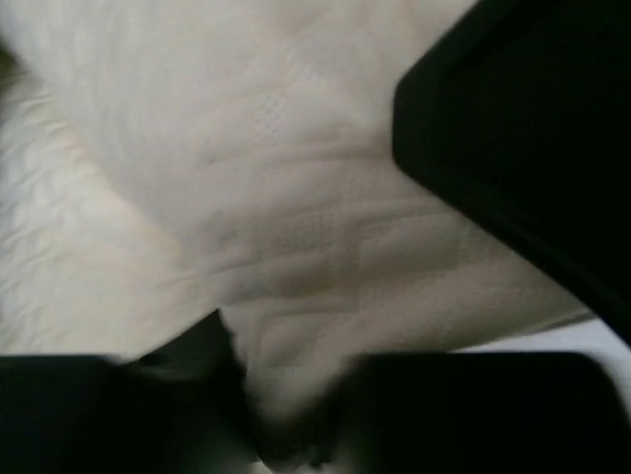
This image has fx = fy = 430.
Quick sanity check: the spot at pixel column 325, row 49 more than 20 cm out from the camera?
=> No.
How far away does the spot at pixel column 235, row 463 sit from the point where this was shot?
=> 7.3 cm.
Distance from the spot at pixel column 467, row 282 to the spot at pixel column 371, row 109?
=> 3.5 cm.
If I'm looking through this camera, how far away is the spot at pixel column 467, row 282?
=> 7.6 cm.
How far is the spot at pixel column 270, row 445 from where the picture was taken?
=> 8.1 cm.
